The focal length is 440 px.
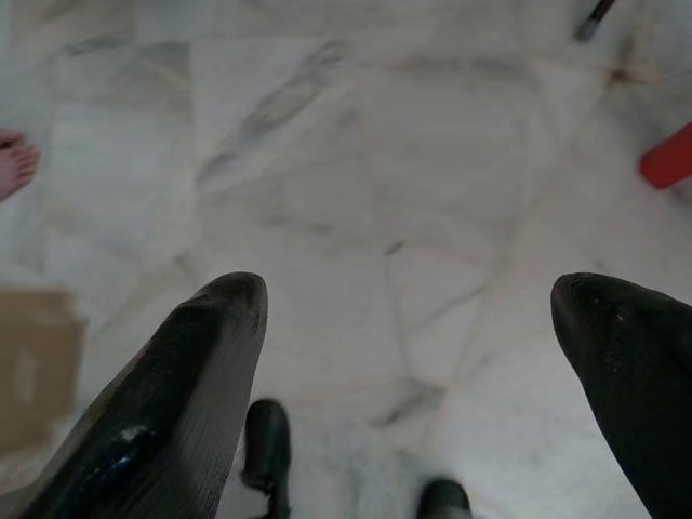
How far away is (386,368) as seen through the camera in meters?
0.667

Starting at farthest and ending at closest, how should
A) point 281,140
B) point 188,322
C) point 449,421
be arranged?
point 281,140, point 449,421, point 188,322

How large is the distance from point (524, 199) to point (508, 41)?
1.100 feet

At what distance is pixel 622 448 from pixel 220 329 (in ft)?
0.241

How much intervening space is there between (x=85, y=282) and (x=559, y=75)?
0.997 metres

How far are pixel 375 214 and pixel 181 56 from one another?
510 millimetres

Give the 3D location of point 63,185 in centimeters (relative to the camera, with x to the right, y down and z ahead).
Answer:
(-56.8, -14.0, 89.2)

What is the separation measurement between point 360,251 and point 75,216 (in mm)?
586

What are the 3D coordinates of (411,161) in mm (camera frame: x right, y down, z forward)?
(123, -171, 809)

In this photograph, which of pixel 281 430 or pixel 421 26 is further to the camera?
pixel 421 26

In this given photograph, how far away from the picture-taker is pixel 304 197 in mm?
803

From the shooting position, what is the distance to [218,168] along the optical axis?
2.744 feet

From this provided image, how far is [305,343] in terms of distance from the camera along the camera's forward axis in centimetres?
70.1

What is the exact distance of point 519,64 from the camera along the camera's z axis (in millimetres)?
845

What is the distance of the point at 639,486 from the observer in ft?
0.243

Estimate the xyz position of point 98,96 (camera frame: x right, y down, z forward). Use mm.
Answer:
(-499, -322, 899)

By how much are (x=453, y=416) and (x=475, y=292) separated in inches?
7.30

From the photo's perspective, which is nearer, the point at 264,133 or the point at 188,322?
the point at 188,322

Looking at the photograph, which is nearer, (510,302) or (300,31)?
(510,302)

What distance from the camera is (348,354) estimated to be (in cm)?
68.3

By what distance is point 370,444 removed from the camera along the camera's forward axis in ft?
2.118

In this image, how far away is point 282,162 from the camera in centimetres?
82.4

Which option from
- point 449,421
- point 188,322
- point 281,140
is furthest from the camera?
point 281,140
